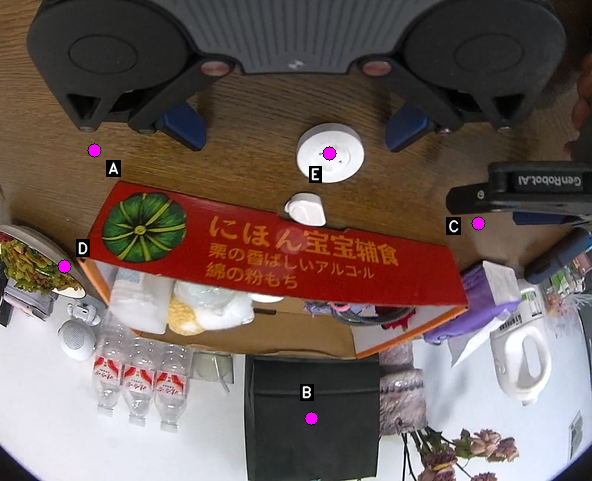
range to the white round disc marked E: 0.16 m
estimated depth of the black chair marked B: 0.39 m
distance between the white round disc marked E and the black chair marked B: 0.46 m
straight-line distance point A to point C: 0.35 m
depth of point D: 0.25 m
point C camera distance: 0.23 m
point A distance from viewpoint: 0.16 m
